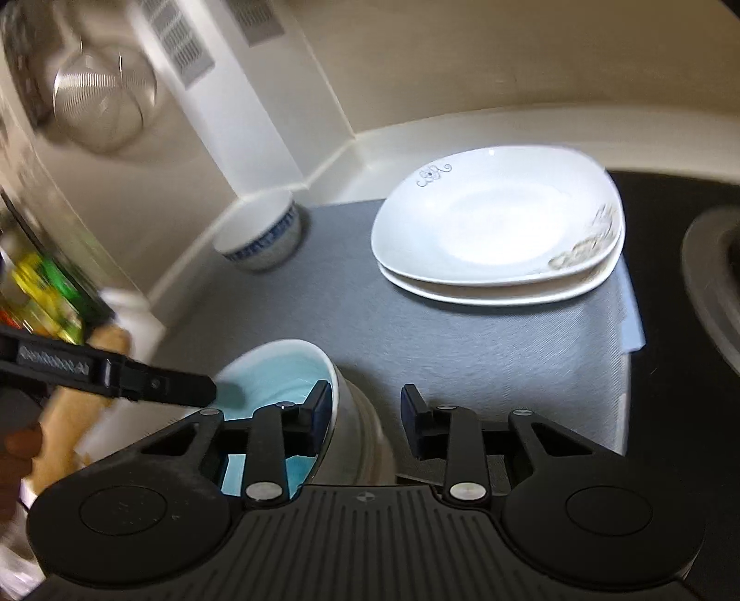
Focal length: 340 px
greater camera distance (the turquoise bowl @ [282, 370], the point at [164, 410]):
The point at [164, 410].
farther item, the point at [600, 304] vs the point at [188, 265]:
The point at [188, 265].
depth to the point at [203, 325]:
15.3 inches.
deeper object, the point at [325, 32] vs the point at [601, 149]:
The point at [325, 32].
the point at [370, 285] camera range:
12.4 inches.
